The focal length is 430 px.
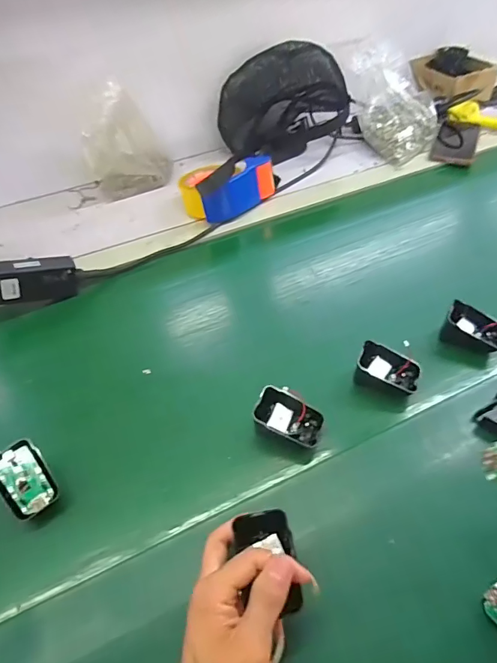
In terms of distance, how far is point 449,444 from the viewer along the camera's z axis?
1.439 feet

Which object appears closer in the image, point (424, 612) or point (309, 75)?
point (424, 612)

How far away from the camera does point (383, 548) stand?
1.278ft

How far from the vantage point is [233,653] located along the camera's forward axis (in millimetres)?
266

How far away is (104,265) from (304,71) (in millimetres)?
530

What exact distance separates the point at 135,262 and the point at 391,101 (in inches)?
22.73

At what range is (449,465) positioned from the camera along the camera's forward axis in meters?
0.411

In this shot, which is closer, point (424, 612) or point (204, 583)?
point (204, 583)

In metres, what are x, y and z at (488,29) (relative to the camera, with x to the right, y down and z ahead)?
(0.612, -0.769, 1.102)

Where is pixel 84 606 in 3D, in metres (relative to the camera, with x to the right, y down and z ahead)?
(-0.133, 0.222, 0.350)

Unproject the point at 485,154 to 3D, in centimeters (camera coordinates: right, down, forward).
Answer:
(44.1, -33.1, 80.6)

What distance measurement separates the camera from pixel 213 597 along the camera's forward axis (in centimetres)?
28.9

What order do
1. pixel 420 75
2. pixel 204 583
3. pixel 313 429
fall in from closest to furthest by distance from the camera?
1. pixel 204 583
2. pixel 313 429
3. pixel 420 75

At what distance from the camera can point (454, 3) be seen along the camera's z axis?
109.1 cm

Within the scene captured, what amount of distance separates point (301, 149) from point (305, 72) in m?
0.138

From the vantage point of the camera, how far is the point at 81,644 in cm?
33.2

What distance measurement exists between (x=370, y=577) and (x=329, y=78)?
80.2 cm

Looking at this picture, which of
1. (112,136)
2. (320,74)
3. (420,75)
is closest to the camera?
(112,136)

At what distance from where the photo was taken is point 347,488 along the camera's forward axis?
0.414m

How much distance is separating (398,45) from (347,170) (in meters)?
0.653

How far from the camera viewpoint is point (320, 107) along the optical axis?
2.850ft

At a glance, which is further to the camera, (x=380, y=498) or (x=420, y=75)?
(x=420, y=75)

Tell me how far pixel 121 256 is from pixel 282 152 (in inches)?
17.23
